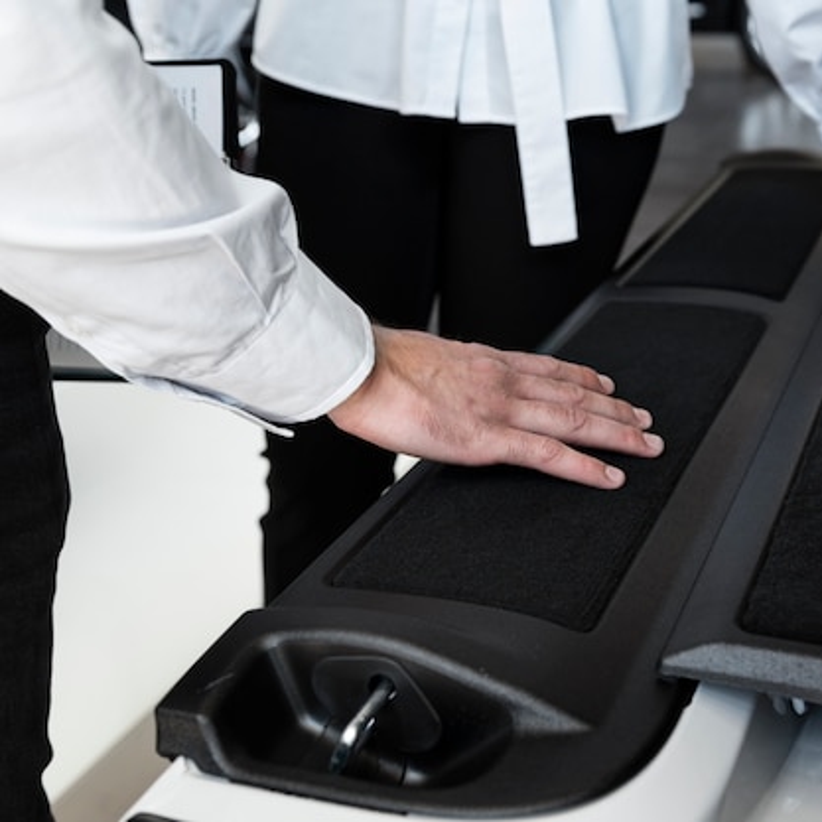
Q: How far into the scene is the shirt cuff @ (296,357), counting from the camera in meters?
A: About 1.14 meters
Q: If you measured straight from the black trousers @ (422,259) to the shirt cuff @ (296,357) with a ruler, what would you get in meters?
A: About 0.63 meters
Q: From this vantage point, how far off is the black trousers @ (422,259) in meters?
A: About 1.76 meters
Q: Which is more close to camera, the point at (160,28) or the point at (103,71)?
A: The point at (103,71)
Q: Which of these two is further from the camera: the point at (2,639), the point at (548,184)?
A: The point at (548,184)
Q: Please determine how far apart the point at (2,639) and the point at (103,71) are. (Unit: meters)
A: About 0.40 meters
